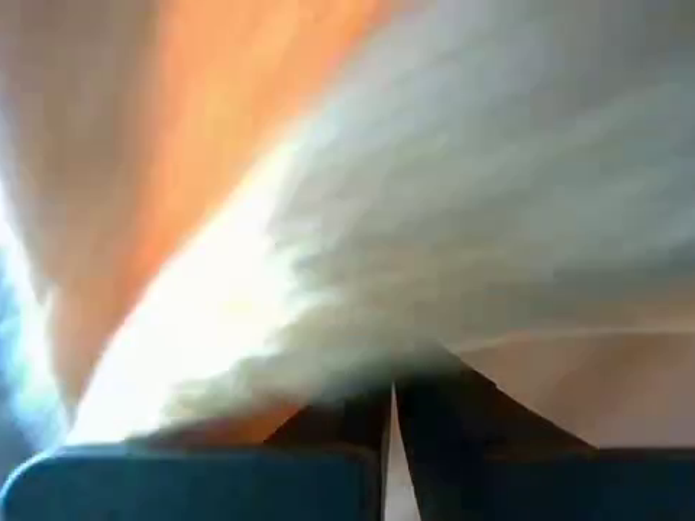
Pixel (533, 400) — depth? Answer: Roughly 5.3 in.
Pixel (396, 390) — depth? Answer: Roughly 3.5 in.
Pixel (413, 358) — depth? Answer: Roughly 3.4 in.
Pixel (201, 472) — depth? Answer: Roughly 1.4 in.
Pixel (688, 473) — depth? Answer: Roughly 1.4 in.
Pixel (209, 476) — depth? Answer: Roughly 1.4 in.
